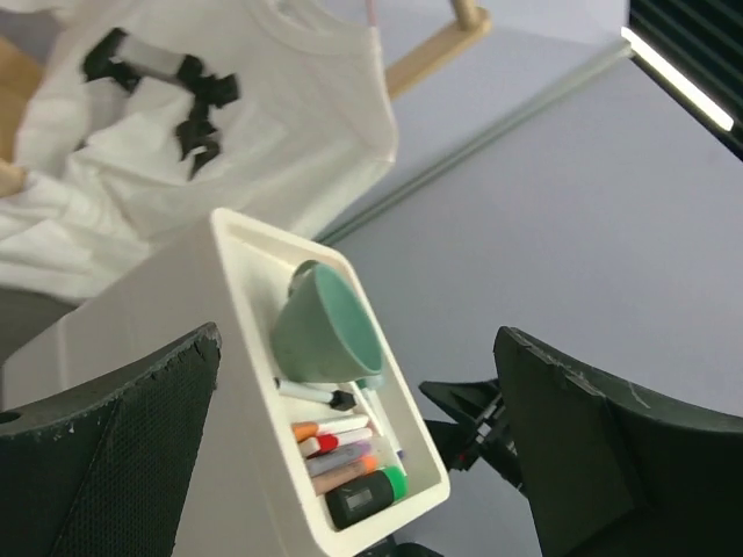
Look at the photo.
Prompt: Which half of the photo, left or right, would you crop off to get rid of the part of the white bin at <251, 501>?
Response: left

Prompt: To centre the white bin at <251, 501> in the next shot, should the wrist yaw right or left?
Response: left

